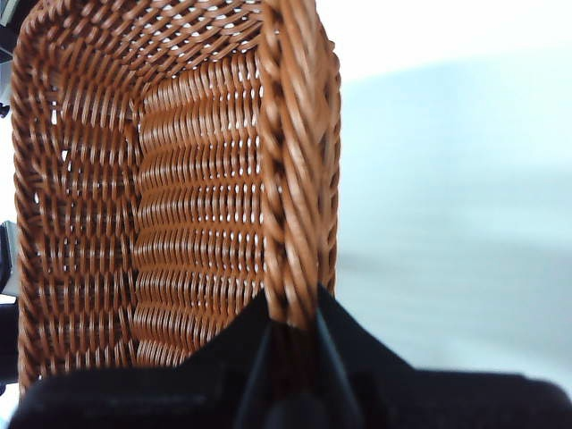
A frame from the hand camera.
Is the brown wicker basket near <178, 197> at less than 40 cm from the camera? yes
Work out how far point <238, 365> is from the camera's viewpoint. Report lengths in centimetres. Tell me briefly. The depth of point <238, 365> is 8.1 cm.
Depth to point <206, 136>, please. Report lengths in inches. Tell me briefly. From the lens, point <206, 136> is about 8.6 in away.
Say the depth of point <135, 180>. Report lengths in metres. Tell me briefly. From the lens, point <135, 180> is about 0.253 m away.
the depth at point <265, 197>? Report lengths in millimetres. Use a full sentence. In this image, the depth of point <265, 197> is roughly 110 mm.
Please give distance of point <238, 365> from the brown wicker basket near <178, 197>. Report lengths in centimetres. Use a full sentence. The direct distance between point <238, 365> and the brown wicker basket near <178, 197> works out to 16.4 cm.
